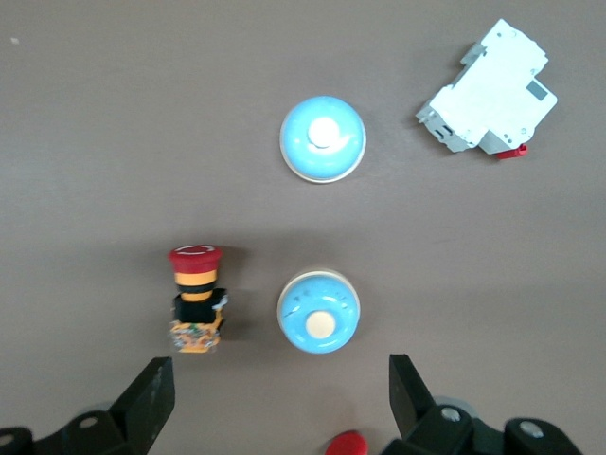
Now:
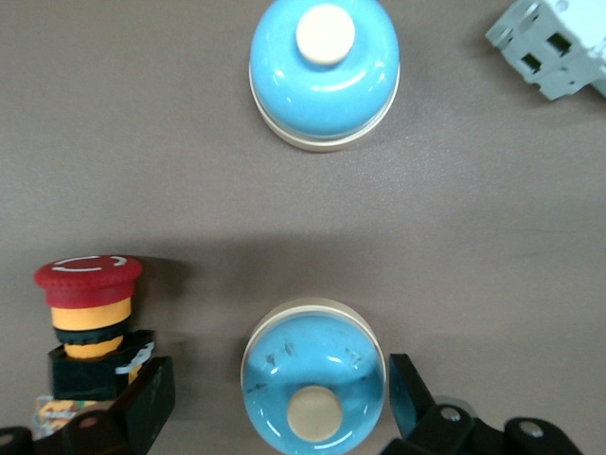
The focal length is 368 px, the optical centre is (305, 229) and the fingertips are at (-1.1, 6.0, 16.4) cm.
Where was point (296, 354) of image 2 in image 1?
[310, 296]
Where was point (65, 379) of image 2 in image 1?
[185, 311]
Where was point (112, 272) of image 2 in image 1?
[207, 254]
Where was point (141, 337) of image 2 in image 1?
[221, 291]
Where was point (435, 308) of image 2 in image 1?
[388, 272]
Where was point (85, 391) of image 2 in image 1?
[196, 318]
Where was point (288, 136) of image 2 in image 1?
[302, 176]
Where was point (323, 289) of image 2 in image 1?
[324, 262]
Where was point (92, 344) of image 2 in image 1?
[198, 293]
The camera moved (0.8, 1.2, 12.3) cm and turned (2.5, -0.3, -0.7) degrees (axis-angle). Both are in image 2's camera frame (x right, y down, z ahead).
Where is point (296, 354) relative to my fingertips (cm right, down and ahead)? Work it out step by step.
In image 1: (310, 296)
Lens distortion: small
Without the rotation = (310, 296) rotated by (-2.5, 0.3, 0.7) degrees = (311, 313)
Parallax in y = 313 - 354 = -41 px
Pixels from centre = 313 - 229 = 84 px
Depth = (focal length × move down - pixels from centre × move ahead) / parallax = (368 × 1.2 - 84 × 12.3) / (-41) = (441.6 - 1033.2) / (-41) = -591.6 / (-41) = 14.4 cm
Right of the camera = (x - centre x) × depth / focal length = (296 - 305) × 14.4 / 368 = -0.4 cm
Down from the camera = (y - centre y) × depth / focal length = (354 - 229) × 14.4 / 368 = 4.9 cm
From the fingertips = (right, down, depth) - fingertips = (-0.4, 4.9, 14.4) - (-1.1, 6.0, 16.4) = (0.7, -1.1, -2.0) cm
Would the fingertips close on that exact spot? maybe
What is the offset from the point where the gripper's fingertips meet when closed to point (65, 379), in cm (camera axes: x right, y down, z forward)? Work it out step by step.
In image 1: (185, 311)
Lens distortion: small
Without the rotation = (185, 311) rotated by (-2.5, 0.3, 0.7) degrees = (185, 326)
Parallax in x = 185 - 65 = 120 px
Pixels from centre = 185 - 305 = -120 px
Depth = (focal length × move right - pixels from centre × move ahead) / parallax = (368 × 0.8 - (-120) × 12.3) / 120 = (294.4 - (-1476)) / 120 = 1770.4 / 120 = 14.8 cm
Right of the camera ≈ -9.8 cm
Down from the camera ≈ 6.1 cm
From the fingertips = (right, down, depth) - fingertips = (-9.8, 6.1, 14.8) - (-1.1, 6.0, 16.4) = (-8.7, 0.1, -1.6) cm
Would the fingertips close on that exact spot? no
